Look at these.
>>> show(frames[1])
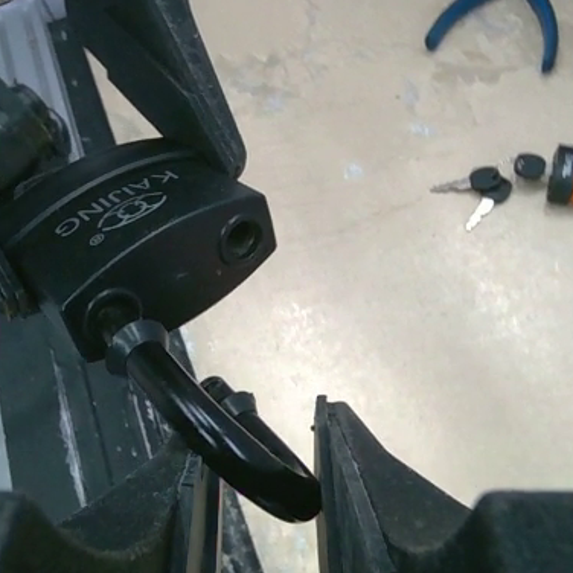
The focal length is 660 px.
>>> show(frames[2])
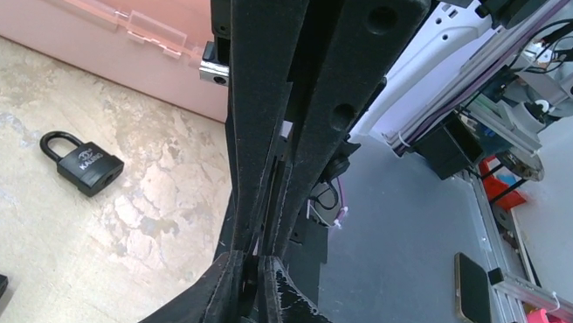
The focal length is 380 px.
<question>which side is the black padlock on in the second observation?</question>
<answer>left</answer>
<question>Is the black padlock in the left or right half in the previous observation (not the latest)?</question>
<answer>left</answer>
